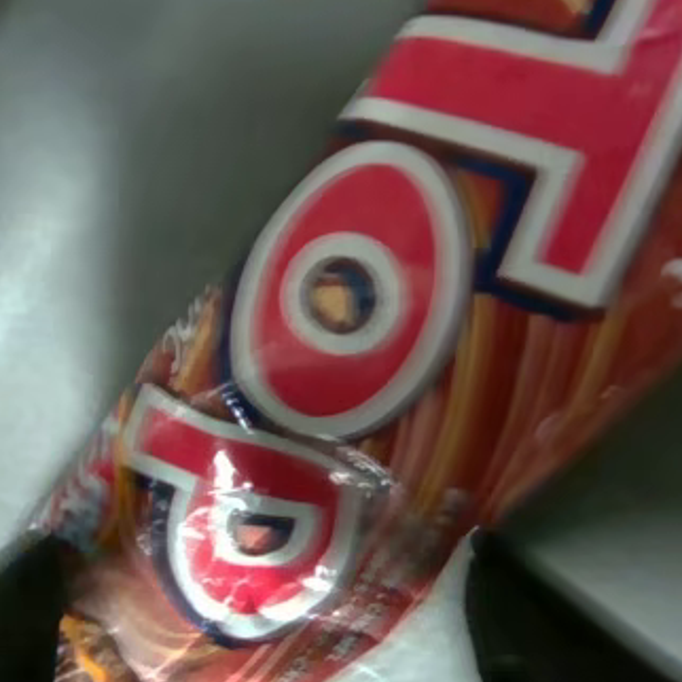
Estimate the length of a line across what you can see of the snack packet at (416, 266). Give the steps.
Physical span ≈ 4.1 cm
Endpoints: (319, 166), (586, 441)
Span in pixels = √((586 - 319)² + (441 - 166)²) = 383 px
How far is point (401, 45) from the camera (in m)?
0.070
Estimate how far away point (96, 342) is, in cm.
10.1
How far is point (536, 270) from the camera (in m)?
0.068
